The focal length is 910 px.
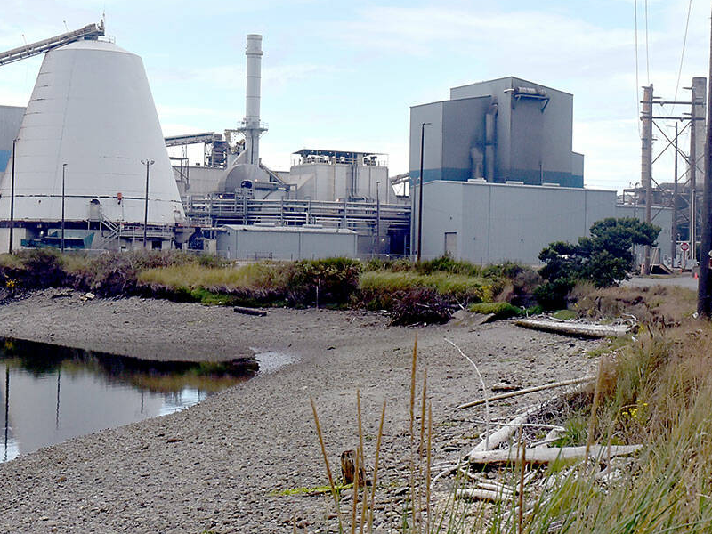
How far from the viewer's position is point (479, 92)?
51493mm

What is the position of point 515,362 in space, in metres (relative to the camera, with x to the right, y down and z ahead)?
(2.35, 1.40, 13.45)

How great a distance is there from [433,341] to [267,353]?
179 inches

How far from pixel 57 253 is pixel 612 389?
113ft

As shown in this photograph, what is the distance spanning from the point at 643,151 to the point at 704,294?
39.0m

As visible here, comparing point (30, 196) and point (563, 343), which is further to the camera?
point (30, 196)

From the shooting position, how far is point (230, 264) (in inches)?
1384

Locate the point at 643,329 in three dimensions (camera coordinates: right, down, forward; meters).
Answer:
(3.27, 0.71, 10.38)

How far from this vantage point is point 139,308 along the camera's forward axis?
2975 cm

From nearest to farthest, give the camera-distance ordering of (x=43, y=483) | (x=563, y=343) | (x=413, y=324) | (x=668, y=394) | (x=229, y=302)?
(x=668, y=394)
(x=43, y=483)
(x=563, y=343)
(x=413, y=324)
(x=229, y=302)

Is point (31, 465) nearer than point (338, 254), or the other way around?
point (31, 465)

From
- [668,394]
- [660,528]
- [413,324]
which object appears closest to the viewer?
[660,528]

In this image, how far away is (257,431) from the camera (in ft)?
34.8

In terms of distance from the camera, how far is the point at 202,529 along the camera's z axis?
6.44m

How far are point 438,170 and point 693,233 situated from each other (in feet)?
45.5

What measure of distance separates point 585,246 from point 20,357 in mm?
15133

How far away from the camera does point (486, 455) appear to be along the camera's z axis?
5.95 m

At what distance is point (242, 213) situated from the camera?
49.6 metres

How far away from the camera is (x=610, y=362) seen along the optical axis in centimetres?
837

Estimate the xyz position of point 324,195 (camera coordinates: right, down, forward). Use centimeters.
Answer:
(-189, -431, 5481)

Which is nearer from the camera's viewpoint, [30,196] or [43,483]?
[43,483]

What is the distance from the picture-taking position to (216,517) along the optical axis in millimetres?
6784

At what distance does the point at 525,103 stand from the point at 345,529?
154 feet
